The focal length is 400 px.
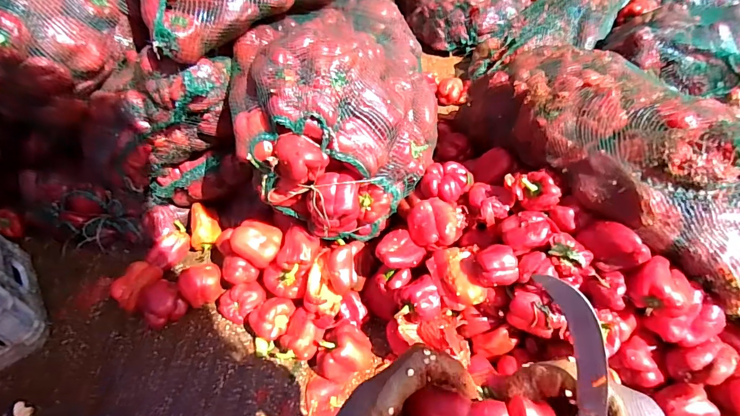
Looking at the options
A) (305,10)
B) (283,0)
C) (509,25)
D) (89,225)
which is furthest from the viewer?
(509,25)

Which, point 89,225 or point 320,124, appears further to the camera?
point 89,225

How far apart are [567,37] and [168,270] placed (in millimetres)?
1442

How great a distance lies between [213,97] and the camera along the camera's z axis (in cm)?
79.8

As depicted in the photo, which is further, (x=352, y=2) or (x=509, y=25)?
(x=509, y=25)

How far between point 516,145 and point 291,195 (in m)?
0.474

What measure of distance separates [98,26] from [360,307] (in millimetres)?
779

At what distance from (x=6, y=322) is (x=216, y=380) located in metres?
0.448

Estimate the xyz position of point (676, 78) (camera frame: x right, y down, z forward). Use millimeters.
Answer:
(778, -328, 1024)

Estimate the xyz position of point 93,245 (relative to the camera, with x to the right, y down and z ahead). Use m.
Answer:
(-0.715, 0.097, 1.045)

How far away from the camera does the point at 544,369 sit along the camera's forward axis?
26.0cm

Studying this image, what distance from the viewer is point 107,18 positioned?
831 millimetres

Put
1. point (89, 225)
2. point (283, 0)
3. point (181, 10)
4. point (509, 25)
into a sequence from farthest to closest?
point (509, 25)
point (89, 225)
point (283, 0)
point (181, 10)

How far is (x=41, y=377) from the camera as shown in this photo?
2.709 feet

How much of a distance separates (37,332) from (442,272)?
881 millimetres

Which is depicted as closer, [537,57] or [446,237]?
[446,237]

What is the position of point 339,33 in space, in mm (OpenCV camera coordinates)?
(-58, -335, 775)

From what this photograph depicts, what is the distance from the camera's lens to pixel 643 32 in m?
1.078

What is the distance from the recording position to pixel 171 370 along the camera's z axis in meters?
0.824

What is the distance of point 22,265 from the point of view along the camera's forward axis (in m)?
0.999

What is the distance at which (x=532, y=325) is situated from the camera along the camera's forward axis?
0.661 meters

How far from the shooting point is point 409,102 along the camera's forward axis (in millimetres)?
787

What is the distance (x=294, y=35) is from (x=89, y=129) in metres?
0.552
